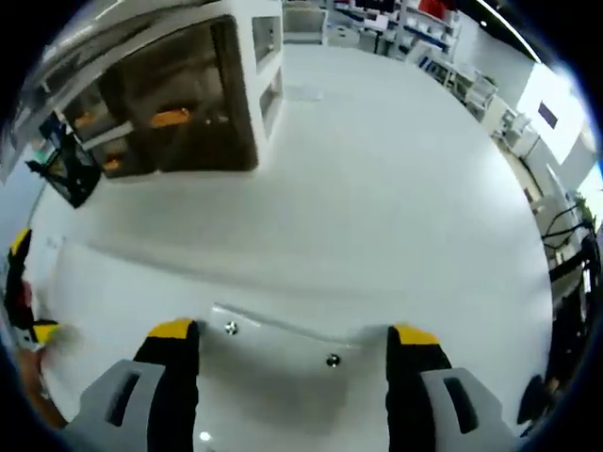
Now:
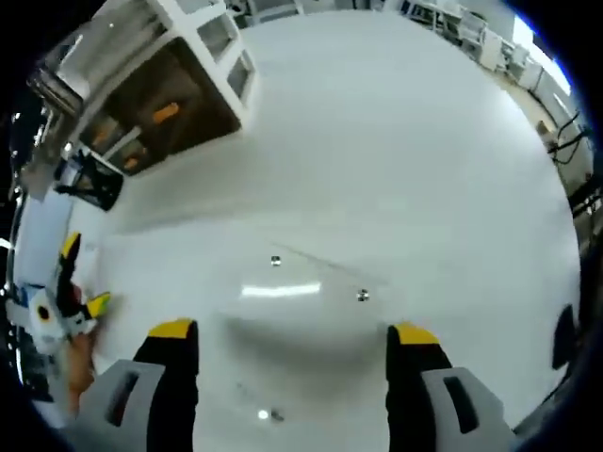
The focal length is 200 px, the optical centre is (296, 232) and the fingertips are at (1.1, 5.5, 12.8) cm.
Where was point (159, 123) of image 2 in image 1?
[156, 128]
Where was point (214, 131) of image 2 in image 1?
[223, 158]
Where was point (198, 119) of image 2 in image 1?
[205, 137]
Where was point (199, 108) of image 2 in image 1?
[211, 125]
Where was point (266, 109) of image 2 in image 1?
[288, 147]
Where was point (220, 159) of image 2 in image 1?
[225, 197]
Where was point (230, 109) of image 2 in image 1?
[252, 135]
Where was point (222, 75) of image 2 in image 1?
[258, 90]
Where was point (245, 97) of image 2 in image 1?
[269, 125]
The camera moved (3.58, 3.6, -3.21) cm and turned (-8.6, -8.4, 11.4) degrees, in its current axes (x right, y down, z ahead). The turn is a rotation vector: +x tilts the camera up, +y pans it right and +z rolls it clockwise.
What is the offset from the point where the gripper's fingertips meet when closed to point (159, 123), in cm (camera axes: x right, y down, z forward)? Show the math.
Same point in image 1: (156, 128)
Lens distortion: too large to triangulate
Estimated depth ≈ 15.3 cm
Right of the camera ≈ -14.6 cm
Down from the camera ≈ -11.7 cm
Offset = (right, down, depth) - fingertips = (-14.6, -11.7, 15.3) - (1.1, 5.5, 12.8) = (-15.7, -17.2, 2.5) cm
Would closing now pinch that exact spot? no
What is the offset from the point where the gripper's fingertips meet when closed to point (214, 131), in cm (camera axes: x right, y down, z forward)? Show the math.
Same point in image 1: (223, 158)
Lens distortion: too large to triangulate
Estimated depth ≈ 18.4 cm
Right of the camera ≈ -8.9 cm
Down from the camera ≈ -11.0 cm
Offset = (right, down, depth) - fingertips = (-8.9, -11.0, 18.4) - (1.1, 5.5, 12.8) = (-10.0, -16.5, 5.6) cm
Would closing now pinch that exact spot? no
